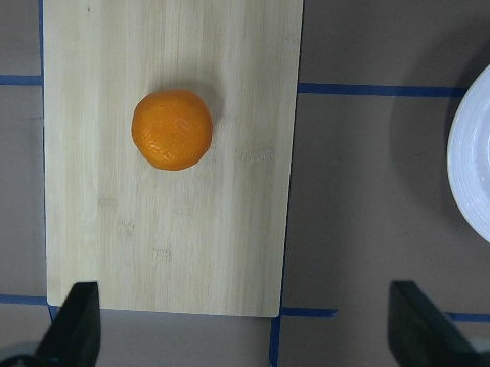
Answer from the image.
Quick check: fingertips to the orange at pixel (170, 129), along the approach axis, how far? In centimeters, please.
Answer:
23.3 cm.
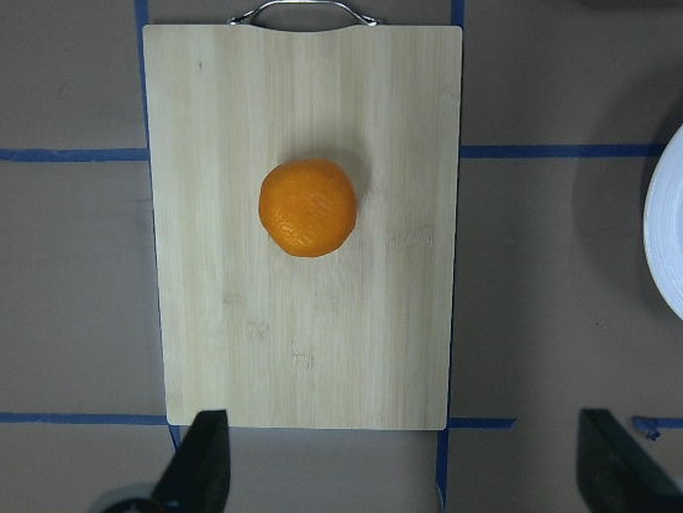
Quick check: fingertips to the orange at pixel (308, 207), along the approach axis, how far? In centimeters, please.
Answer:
23.1 cm.
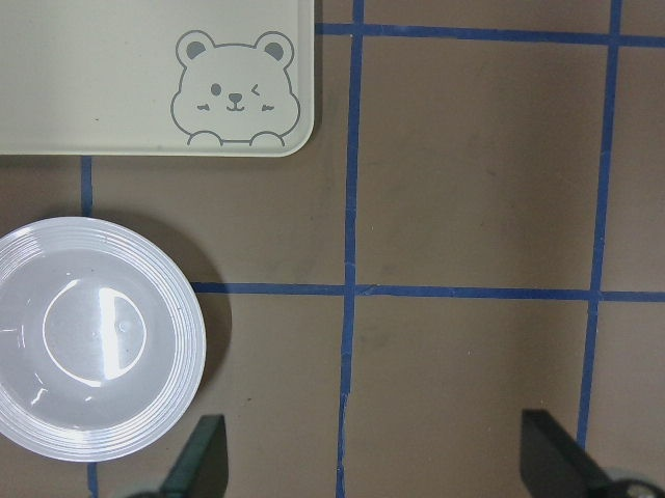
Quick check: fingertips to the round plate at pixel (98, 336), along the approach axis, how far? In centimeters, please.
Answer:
28.9 cm.
